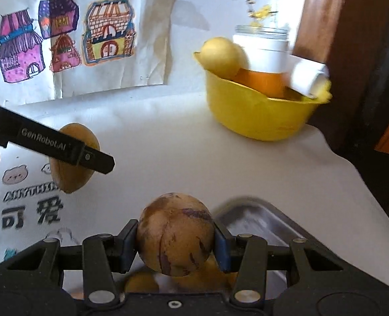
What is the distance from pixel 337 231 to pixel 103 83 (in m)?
0.398

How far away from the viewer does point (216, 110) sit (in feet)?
1.182

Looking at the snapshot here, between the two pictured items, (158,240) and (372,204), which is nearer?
(158,240)

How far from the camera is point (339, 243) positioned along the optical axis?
247 mm

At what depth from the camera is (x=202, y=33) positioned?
39.1cm

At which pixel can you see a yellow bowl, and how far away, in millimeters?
(258,117), 316 millimeters

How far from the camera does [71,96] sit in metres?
0.350

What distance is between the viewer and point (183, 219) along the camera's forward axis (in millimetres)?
114

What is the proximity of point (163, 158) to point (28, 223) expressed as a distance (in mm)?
184

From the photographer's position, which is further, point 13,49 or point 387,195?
point 387,195

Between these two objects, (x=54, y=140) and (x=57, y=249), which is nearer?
(x=57, y=249)

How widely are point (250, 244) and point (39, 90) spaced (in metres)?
0.369

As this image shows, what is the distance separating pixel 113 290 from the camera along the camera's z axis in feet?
0.185

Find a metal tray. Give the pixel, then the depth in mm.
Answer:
[258, 219], 257 mm

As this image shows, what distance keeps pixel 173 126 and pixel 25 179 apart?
8.79 inches

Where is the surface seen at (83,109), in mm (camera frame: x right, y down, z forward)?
(-183, -81, 378)

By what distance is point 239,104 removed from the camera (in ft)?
1.024

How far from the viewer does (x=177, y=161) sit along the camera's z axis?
31.7cm

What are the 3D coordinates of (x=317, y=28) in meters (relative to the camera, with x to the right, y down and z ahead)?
(0.210, -0.218, 0.340)
